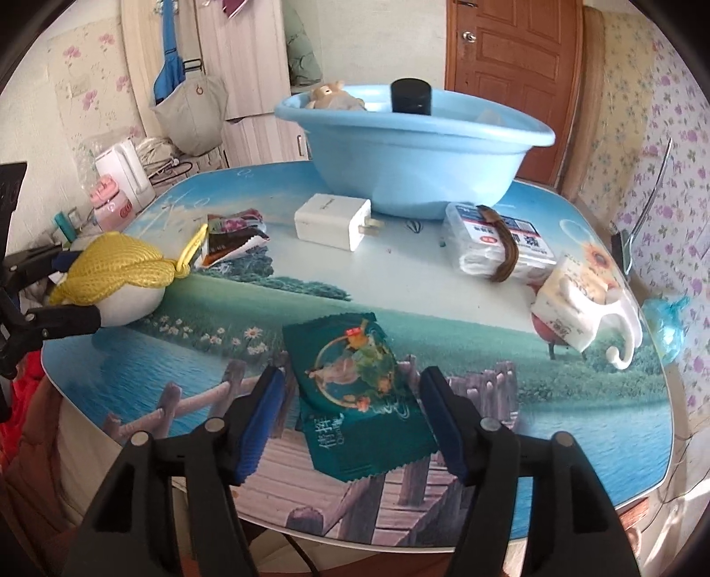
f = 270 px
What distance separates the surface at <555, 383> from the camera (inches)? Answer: 4.5 in.
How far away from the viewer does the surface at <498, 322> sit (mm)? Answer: 145 mm.
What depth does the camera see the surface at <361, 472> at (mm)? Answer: 97 mm.
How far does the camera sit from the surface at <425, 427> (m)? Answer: 0.107 m.
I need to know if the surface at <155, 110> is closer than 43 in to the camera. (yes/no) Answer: Yes.
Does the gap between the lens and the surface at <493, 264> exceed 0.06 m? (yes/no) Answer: Yes.
